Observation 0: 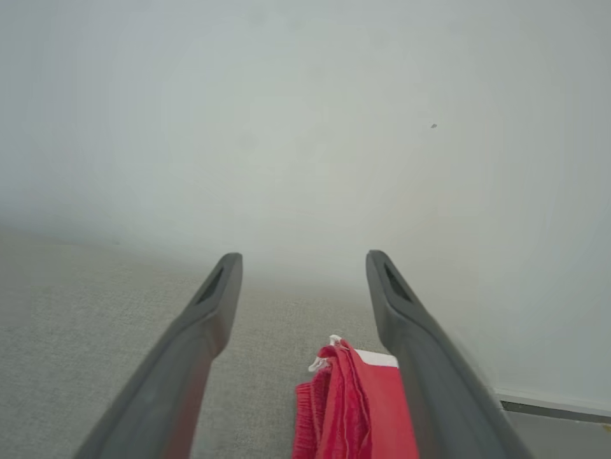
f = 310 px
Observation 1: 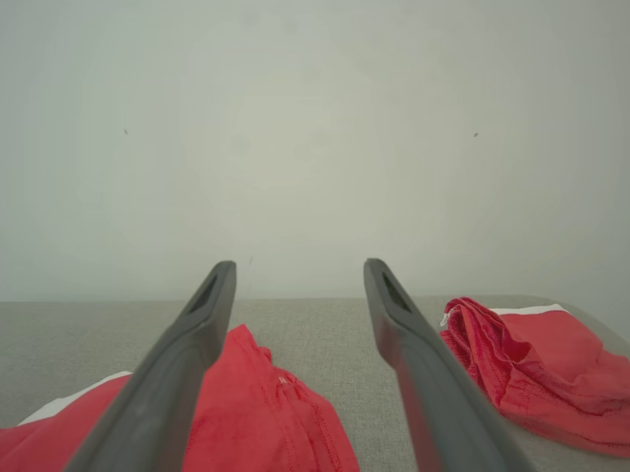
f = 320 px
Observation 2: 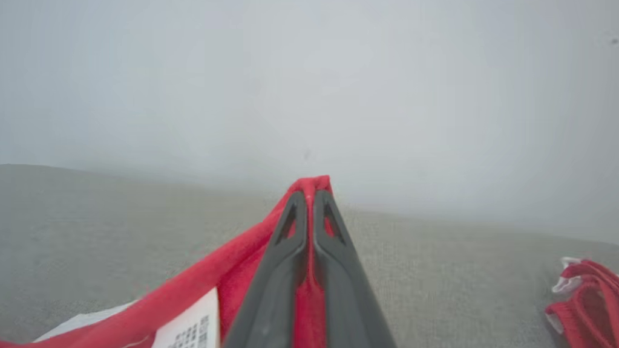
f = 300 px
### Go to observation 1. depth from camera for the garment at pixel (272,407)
I'd say 23.9 centimetres.

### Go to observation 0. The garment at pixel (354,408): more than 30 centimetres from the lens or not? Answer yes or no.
No.

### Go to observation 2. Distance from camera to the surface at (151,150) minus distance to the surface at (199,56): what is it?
10.9 centimetres.

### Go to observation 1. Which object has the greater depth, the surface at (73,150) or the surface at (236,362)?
The surface at (73,150), by depth.

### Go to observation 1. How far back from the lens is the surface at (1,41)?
Its depth is about 52.1 centimetres.

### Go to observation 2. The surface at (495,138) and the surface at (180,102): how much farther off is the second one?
Just about 11.3 centimetres.

